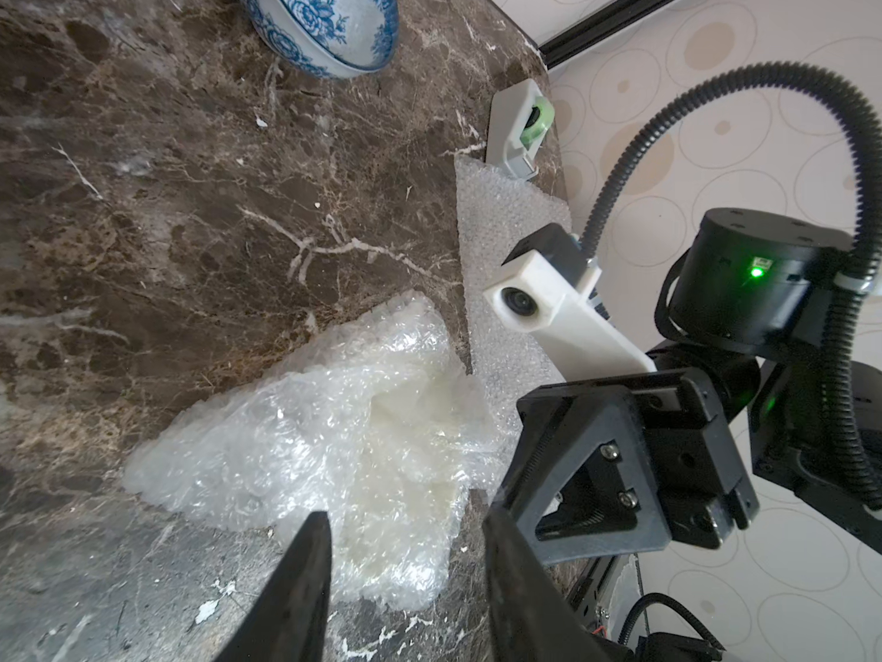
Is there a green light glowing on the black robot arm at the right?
Yes, a small green light
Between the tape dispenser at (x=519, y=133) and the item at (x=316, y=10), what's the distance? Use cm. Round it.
26
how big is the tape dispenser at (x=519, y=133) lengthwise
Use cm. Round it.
11
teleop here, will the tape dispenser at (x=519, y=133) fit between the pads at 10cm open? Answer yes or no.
Yes
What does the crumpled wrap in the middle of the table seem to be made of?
It seems to be made of clear plastic bubble wrap.
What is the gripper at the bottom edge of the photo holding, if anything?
Nothing; its jaws are empty
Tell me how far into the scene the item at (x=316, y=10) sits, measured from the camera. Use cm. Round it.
28
